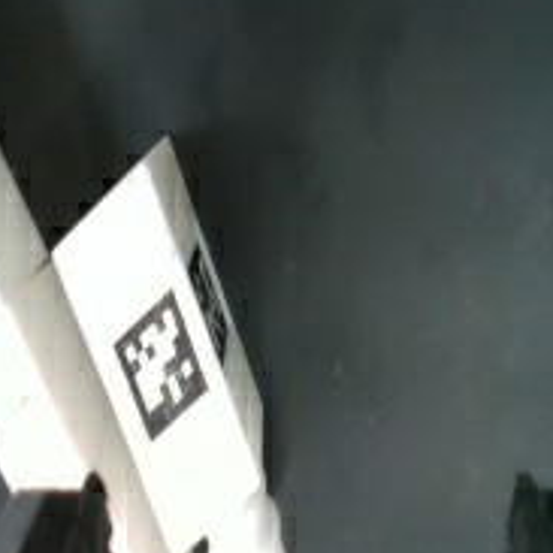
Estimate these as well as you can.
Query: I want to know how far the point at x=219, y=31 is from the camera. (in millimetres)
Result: 148 millimetres
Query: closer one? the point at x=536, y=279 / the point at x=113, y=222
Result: the point at x=113, y=222
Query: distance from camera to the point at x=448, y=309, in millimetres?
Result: 163 millimetres
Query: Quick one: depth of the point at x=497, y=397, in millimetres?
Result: 168 millimetres
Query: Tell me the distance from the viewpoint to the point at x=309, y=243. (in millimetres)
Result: 159 millimetres
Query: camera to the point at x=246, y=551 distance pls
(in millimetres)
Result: 149 millimetres
